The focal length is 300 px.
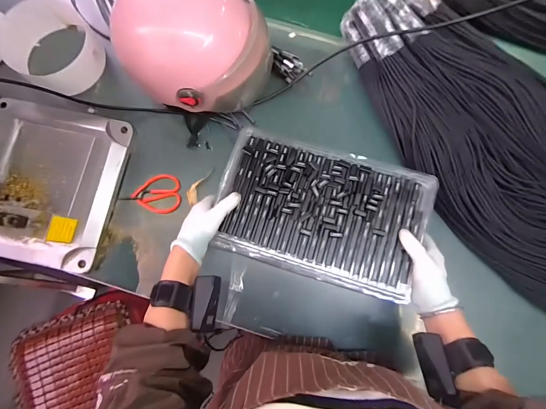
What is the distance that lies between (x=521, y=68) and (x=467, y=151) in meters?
0.170

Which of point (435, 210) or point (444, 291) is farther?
point (435, 210)

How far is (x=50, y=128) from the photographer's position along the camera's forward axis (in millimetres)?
541

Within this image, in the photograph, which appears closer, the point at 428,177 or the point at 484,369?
the point at 484,369

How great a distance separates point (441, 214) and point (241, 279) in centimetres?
38.2

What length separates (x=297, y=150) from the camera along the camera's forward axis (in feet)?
1.664

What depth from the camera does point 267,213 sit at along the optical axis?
484 millimetres

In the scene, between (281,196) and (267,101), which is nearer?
(281,196)

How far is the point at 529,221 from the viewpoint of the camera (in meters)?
0.513

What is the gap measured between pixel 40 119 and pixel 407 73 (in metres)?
0.677

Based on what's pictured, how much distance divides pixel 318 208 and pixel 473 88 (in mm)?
349

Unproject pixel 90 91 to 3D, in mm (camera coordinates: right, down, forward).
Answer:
(-378, -233, 616)

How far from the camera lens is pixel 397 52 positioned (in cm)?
52.4

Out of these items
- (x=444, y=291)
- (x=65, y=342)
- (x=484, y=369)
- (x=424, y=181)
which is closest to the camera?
(x=484, y=369)

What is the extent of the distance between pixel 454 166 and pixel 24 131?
0.767 metres

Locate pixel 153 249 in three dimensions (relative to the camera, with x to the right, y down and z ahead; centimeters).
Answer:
(-22.5, 8.4, 56.3)

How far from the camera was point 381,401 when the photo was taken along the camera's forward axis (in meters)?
0.233

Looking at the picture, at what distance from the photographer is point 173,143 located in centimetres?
70.4

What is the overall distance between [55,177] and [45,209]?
0.188 feet

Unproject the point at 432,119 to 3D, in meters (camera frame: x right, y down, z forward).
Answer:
(0.280, -0.150, 0.522)

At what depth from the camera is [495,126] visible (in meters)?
0.516

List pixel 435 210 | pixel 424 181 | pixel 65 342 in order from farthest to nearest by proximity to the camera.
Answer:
pixel 65 342
pixel 435 210
pixel 424 181

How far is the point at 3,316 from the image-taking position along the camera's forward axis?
123.1 cm
